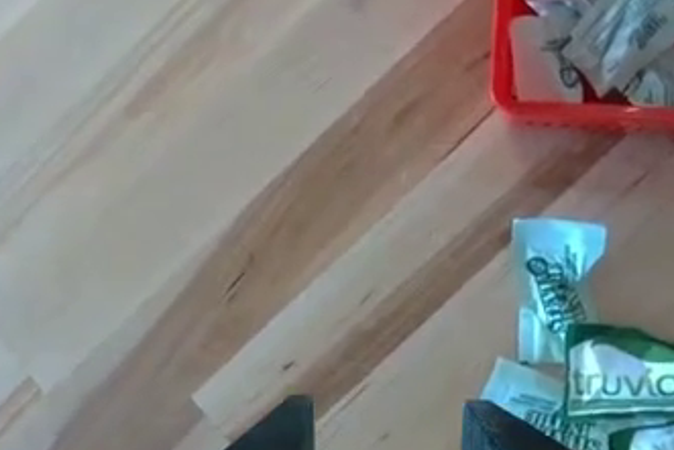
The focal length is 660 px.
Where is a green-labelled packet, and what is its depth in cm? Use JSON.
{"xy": [628, 367], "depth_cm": 26.1}
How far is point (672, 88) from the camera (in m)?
0.25
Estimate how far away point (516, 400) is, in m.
0.27
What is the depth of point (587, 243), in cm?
25.7
